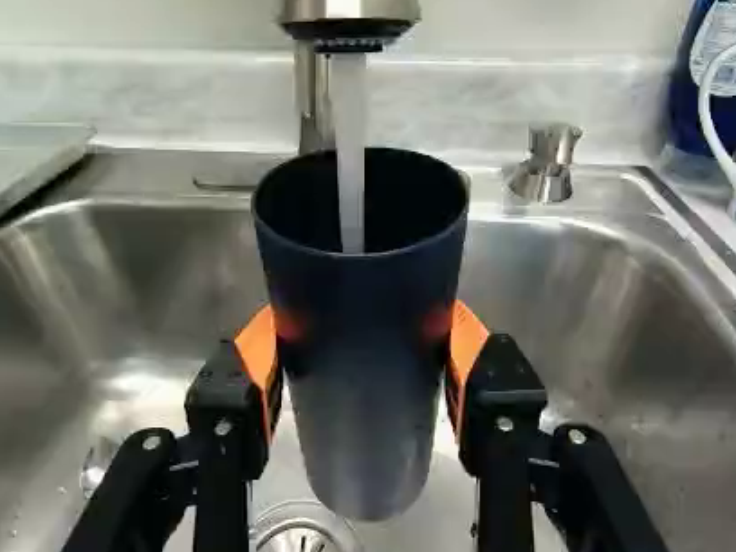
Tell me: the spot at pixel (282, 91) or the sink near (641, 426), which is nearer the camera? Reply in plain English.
The sink near (641, 426).
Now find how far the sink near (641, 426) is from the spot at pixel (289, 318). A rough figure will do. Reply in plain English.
I'd say 31 cm.
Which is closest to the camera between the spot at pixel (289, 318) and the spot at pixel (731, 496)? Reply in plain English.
The spot at pixel (289, 318) is nearer the lens.
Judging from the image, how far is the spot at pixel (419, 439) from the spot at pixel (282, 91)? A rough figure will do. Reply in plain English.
My estimate is 37 cm.
